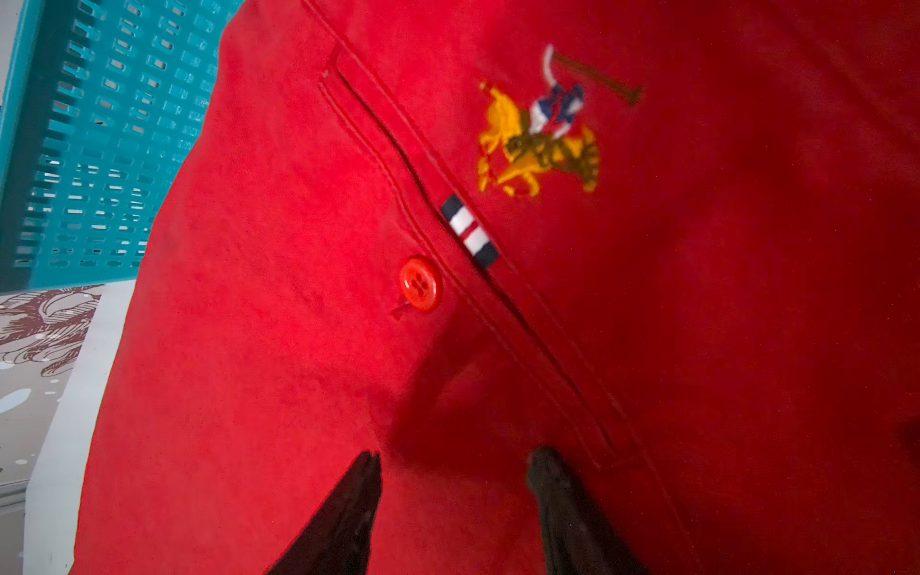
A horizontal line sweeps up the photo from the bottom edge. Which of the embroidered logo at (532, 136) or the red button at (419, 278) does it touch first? the red button
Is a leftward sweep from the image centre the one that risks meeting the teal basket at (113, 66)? yes
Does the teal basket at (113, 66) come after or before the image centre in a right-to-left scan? after
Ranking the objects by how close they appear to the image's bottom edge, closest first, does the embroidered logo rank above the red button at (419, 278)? no
